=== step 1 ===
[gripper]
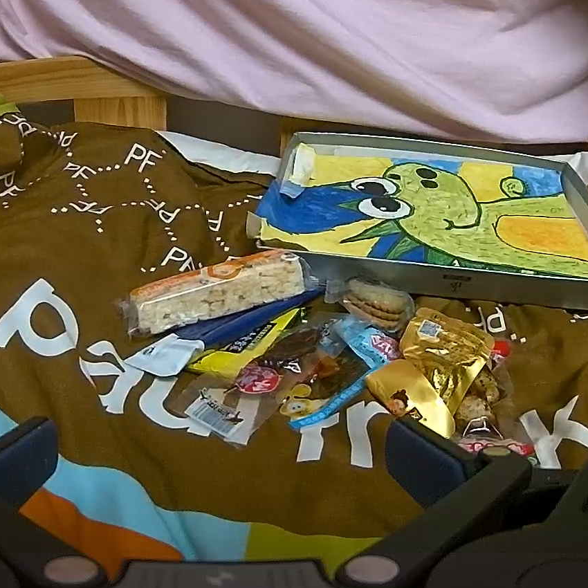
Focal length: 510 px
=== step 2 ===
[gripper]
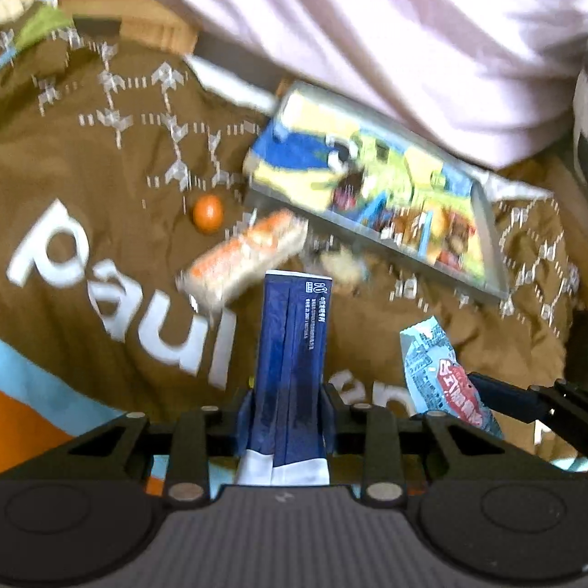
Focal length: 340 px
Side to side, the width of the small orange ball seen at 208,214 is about 30 mm.
